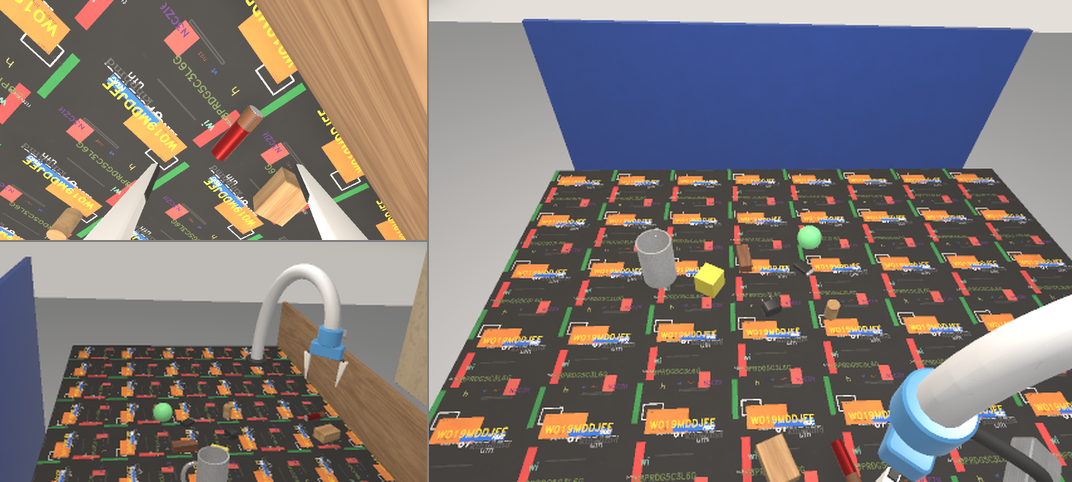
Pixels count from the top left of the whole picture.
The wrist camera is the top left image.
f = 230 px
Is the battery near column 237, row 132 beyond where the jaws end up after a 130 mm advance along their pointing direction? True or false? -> false
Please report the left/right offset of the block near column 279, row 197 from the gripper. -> 6.3 cm right
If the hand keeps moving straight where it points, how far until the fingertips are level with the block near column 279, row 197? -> 8.4 cm
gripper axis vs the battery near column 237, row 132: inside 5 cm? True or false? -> true
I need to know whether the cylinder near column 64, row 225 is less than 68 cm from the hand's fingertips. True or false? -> true
